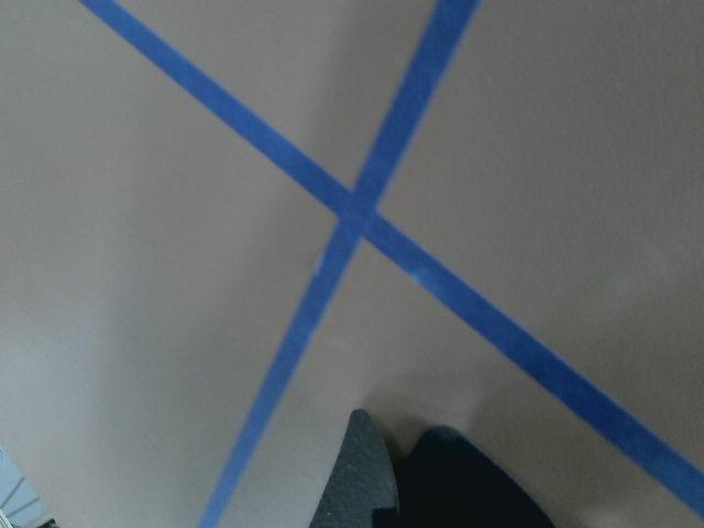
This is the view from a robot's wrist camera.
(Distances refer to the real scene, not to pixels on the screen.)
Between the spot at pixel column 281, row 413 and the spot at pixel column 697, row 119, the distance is 6.4 in.
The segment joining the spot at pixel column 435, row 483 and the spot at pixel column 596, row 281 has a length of 3.3 in.
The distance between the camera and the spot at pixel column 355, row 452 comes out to 7.0 in.
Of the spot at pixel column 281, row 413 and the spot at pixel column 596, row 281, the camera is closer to the spot at pixel column 596, row 281.
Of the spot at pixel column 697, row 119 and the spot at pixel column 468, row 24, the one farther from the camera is the spot at pixel column 468, row 24.
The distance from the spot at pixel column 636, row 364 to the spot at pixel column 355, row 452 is 3.7 in.
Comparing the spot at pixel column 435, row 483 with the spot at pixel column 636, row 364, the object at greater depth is the spot at pixel column 435, row 483.
